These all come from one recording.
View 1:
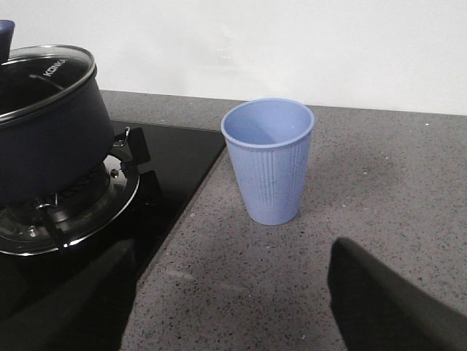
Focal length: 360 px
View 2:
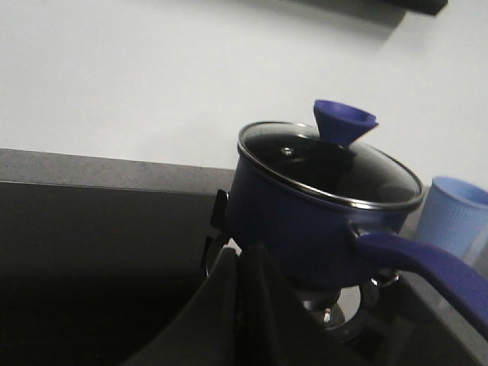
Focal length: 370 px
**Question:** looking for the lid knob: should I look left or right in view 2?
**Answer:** right

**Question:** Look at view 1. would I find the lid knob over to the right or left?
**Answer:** left

